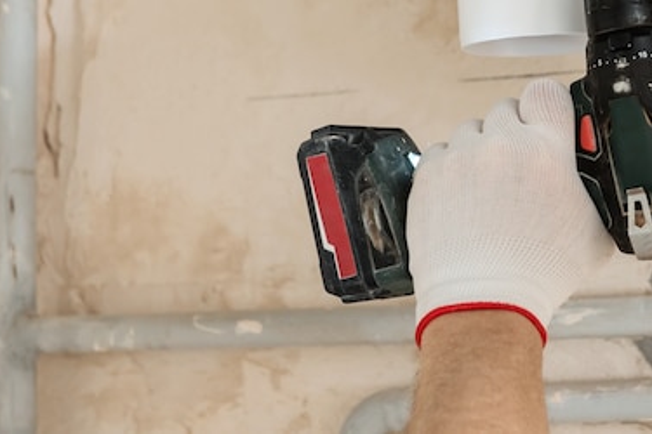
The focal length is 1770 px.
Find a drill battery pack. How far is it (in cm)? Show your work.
Pixel: (360, 209)
Endpoints: (352, 127), (369, 299)
Apparent span = sqrt((369 - 352)**2 + (299 - 127)**2) = 173 px
True span ~ 10.5 cm
Distance from the camera = focal length * true span / apparent span = 1770 * 10.5 / 173 = 107.4 cm
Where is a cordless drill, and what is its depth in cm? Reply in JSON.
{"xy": [607, 134], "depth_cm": 102.9}
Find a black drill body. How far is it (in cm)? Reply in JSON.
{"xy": [633, 111], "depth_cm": 101.6}
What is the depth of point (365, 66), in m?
1.387
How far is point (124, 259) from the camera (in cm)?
142.7
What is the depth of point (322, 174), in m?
1.069
